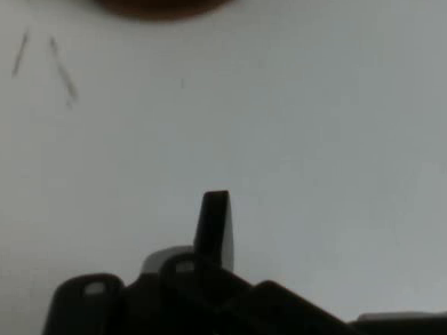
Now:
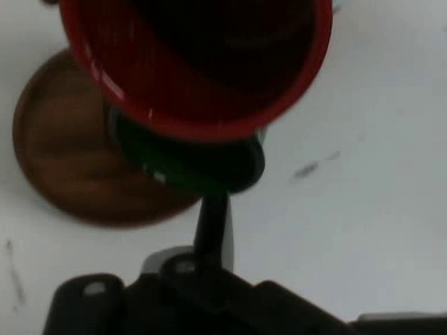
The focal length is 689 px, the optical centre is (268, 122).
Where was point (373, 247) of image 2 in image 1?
[438, 24]
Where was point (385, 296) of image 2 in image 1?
out of view
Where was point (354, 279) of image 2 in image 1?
[421, 56]
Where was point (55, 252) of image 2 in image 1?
[102, 47]
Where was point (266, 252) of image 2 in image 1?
[324, 35]
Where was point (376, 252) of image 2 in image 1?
[442, 28]
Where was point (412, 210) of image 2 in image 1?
out of view
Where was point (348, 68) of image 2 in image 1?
out of view
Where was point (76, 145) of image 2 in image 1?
out of view
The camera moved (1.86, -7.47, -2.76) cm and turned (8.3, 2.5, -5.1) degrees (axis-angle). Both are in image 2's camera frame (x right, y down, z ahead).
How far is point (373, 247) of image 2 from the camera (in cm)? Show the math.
Same point in image 1: (438, 24)
Lens distortion: small
Without the rotation = (438, 24) rotated by (-8.3, -2.5, 5.1) degrees = (409, 139)
Shift in y = 139 − 247 = -108 px
Pixels from centre = 139 − 122 = 17 px
Depth = (focal length × move down − pixels from centre × move ahead) ÷ shift = (689 × (-7.47) − 17 × (-2.76)) ÷ (-108) = (-5146.83 − (-46.92)) ÷ (-108) = -5099.91 ÷ (-108) = 47.2 cm
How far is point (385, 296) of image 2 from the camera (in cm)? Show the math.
Same point in image 1: out of view, so can't triangulate
Depth ≈ 45.5 cm
